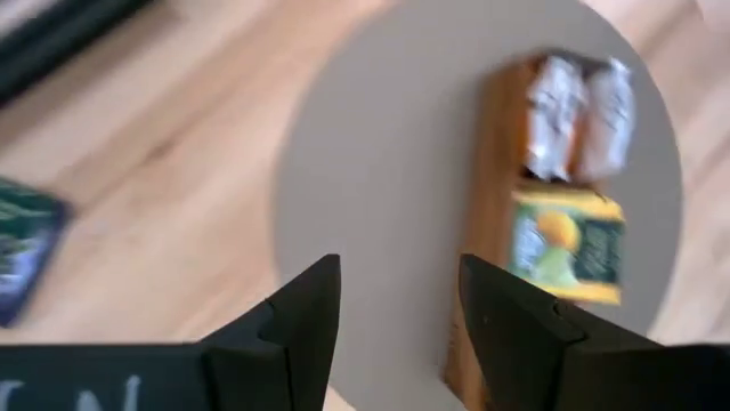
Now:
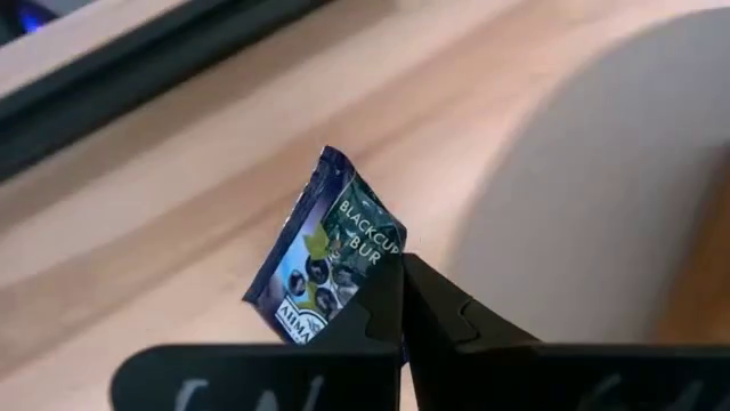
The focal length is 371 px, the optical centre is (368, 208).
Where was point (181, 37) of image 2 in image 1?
[0, 69]
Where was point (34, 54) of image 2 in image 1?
out of view
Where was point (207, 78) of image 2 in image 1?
[35, 98]
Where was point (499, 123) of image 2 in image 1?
[278, 95]
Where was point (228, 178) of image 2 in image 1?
[70, 169]
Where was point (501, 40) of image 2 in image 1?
[263, 36]
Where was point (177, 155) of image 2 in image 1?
[23, 158]
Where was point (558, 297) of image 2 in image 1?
[364, 217]
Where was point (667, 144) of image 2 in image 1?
[420, 88]
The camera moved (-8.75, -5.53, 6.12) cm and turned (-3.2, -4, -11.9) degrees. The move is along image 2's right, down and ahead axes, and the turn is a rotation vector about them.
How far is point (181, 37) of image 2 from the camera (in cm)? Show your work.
Same point in image 1: (0, 69)
Lens distortion: small
With the camera's turn undone = (0, 69) rotated by (3.2, 4, 11.9) degrees = (75, -14)
Parallax in x = 75 - 181 = -106 px
Pixels from centre = 75 - 368 = -293 px
Depth = (focal length · move right - pixels from centre · move ahead) / parallax = (371 · (-8.75) - (-293) · 6.12) / (-106) = (-3246.25 - (-1793.16)) / (-106) = -1453.09 / (-106) = 13.7 cm
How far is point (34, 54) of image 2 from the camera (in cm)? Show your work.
Same point in image 1: out of view, so can't triangulate
Depth by eye ≈ 12.7 cm
